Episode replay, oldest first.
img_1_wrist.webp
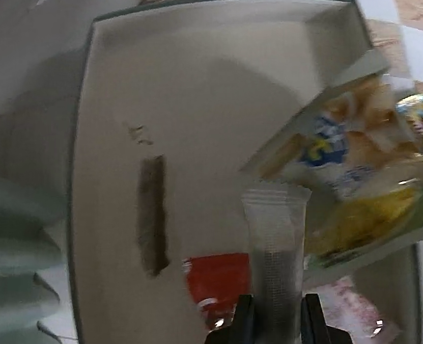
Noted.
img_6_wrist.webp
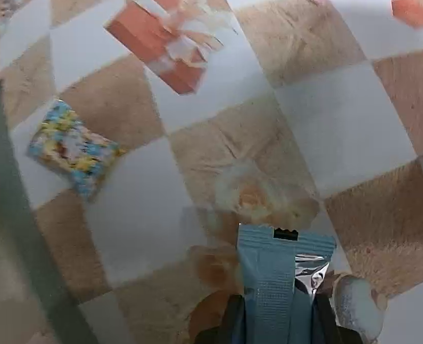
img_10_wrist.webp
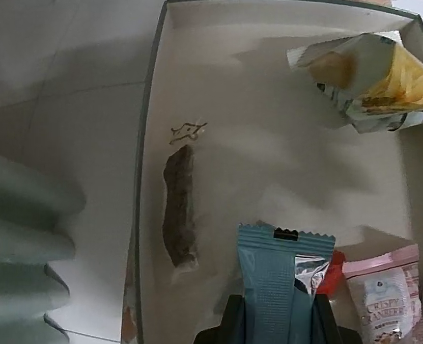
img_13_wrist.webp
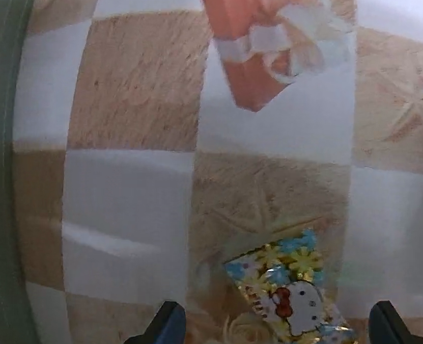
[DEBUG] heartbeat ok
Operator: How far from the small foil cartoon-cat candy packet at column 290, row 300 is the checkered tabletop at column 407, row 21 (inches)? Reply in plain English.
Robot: The checkered tabletop at column 407, row 21 and the small foil cartoon-cat candy packet at column 290, row 300 are 5.4 in apart.
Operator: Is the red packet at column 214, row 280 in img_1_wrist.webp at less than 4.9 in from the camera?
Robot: No.
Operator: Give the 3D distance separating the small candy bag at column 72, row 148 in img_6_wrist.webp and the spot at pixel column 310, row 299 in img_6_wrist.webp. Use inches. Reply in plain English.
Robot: distance from the small candy bag at column 72, row 148 in img_6_wrist.webp to the spot at pixel column 310, row 299 in img_6_wrist.webp is roughly 5.7 in
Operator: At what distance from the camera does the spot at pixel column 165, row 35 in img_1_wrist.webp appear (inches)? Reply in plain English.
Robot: In camera coordinates, the spot at pixel column 165, row 35 in img_1_wrist.webp has a depth of 9.4 in.
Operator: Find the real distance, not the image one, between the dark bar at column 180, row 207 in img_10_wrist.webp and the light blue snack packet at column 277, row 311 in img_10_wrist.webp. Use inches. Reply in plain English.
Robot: Between the dark bar at column 180, row 207 in img_10_wrist.webp and the light blue snack packet at column 277, row 311 in img_10_wrist.webp, the distance is 3.6 in.
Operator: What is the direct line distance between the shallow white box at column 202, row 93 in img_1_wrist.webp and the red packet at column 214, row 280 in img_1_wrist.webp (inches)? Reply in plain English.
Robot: Going straight from the shallow white box at column 202, row 93 in img_1_wrist.webp to the red packet at column 214, row 280 in img_1_wrist.webp covers 5.0 in.
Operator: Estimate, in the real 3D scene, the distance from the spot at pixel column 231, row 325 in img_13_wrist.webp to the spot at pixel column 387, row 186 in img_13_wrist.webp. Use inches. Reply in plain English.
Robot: Going straight from the spot at pixel column 231, row 325 in img_13_wrist.webp to the spot at pixel column 387, row 186 in img_13_wrist.webp covers 3.4 in.
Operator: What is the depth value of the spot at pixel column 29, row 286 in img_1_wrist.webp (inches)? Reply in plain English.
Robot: The spot at pixel column 29, row 286 in img_1_wrist.webp appears at a camera distance of 28.1 in.
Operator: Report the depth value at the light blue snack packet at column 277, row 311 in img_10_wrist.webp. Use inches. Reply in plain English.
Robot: Along the camera's viewing axis, the light blue snack packet at column 277, row 311 in img_10_wrist.webp is 4.2 in out.
